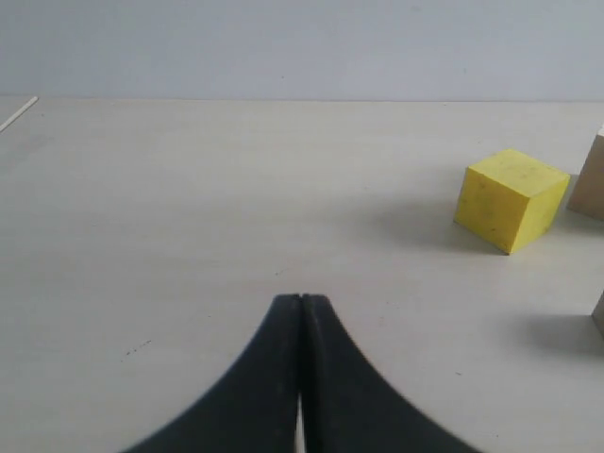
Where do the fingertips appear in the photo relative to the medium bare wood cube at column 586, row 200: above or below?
below
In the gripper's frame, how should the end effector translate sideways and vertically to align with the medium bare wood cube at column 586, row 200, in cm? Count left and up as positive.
[-26.6, -7.8]
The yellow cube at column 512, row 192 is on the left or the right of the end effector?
right
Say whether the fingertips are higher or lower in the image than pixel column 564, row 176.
lower
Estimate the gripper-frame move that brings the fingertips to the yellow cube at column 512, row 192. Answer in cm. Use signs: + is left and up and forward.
[-16.8, -5.0, 25.2]
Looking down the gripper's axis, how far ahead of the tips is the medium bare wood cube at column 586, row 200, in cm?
31.3
